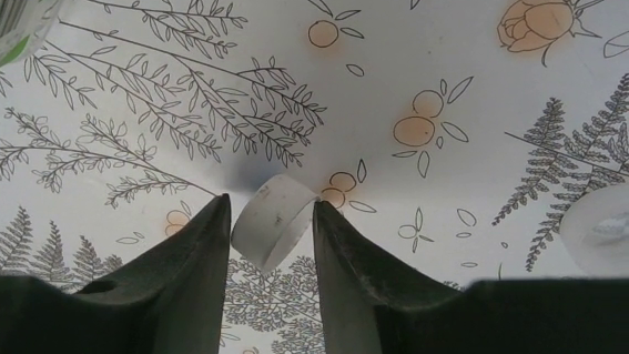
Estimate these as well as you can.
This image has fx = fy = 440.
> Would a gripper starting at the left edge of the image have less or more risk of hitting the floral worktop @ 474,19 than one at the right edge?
less
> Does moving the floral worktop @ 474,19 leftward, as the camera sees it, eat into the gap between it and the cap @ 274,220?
yes
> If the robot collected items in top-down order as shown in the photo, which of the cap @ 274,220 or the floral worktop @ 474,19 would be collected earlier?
the floral worktop
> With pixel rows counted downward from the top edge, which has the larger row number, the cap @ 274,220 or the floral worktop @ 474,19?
the cap
